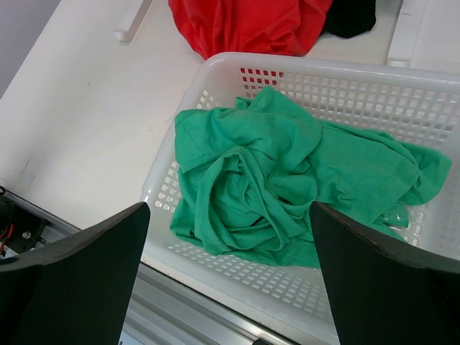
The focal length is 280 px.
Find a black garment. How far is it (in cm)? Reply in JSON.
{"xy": [350, 18], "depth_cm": 42.0}
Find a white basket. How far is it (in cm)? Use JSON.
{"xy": [412, 104], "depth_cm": 29.6}
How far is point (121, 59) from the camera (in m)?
0.580
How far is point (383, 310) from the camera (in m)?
0.079
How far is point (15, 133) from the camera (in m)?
0.615
